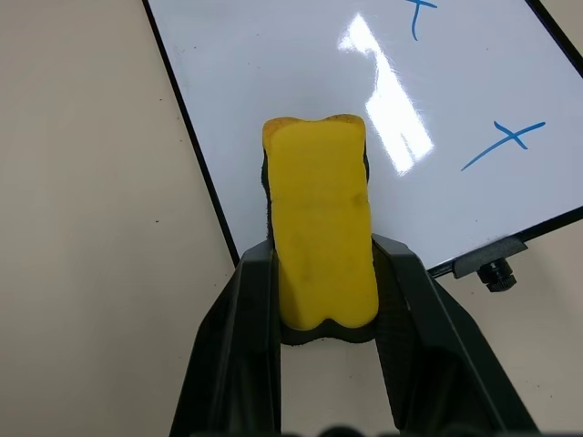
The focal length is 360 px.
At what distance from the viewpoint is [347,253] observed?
3.32 inches

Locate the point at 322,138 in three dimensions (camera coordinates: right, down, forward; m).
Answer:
(0.010, -0.022, 0.101)

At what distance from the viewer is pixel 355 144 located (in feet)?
0.327

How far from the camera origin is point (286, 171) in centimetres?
9.7

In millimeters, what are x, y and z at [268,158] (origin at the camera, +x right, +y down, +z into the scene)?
(-5, -17, 101)

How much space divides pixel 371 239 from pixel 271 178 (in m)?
0.031

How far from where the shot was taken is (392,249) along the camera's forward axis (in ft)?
0.278

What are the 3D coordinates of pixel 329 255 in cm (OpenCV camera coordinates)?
(1.0, 0.9, 8.4)

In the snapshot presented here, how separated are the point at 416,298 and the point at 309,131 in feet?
0.181

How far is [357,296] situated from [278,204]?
0.098ft

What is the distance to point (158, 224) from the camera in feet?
0.707

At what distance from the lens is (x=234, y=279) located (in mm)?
79

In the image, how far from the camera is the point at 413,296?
0.227 ft

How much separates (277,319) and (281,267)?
0.58 inches

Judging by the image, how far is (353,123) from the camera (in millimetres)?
103

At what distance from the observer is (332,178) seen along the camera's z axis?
0.309ft
